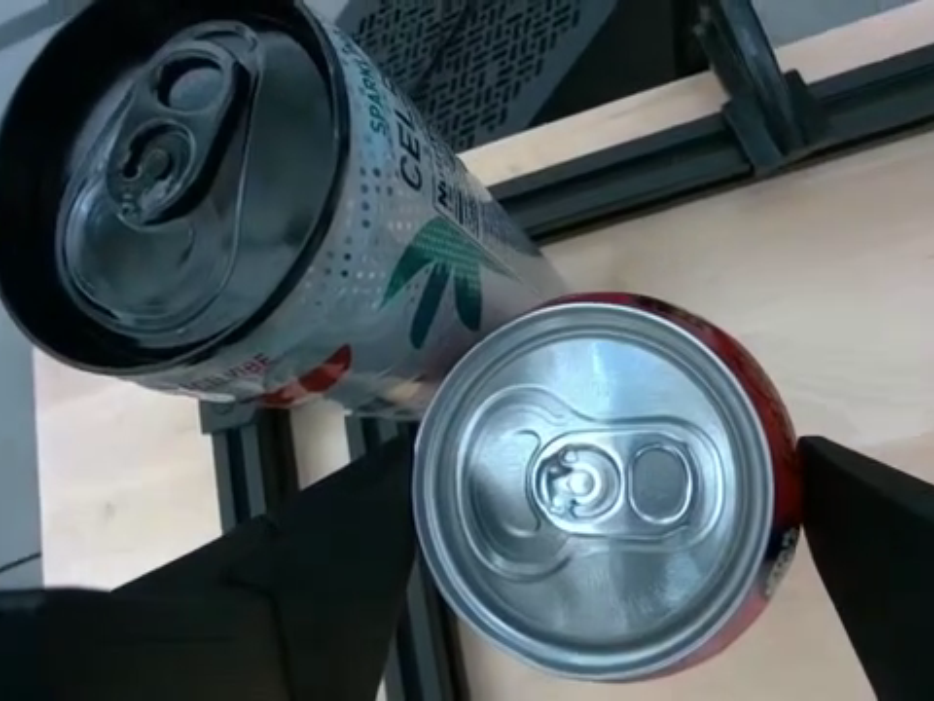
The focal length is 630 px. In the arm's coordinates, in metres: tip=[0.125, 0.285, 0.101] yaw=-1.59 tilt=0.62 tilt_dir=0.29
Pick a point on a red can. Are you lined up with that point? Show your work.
Red can: pixel (586, 516)
Going straight down, the gripper lands at: (610, 466)
Gap right in the picture ≈ -0.001 m
Gap up in the picture ≈ -0.008 m
Picture right, in the arm's axes = (cos(yaw), sin(yaw)) = (cos(-1.59), sin(-1.59)) = (-0.019, -1.000)
Picture up, in the arm's axes = (-sin(yaw), cos(yaw)) = (1.000, -0.019)
Move = gap right × picture right + gap up × picture up = -0.001 × (-0.019, -1.000) + (-0.008) × (1.000, -0.019) = (-0.008, 0.001) m
Goal = tip + move = (0.125, 0.285) + (-0.008, 0.001) = (0.117, 0.286) m
Length of the move = √((-0.008)² + 0.001²) = 0.008 m
Lined up (within 0.02 m)? 0.008 < 0.02, so yes
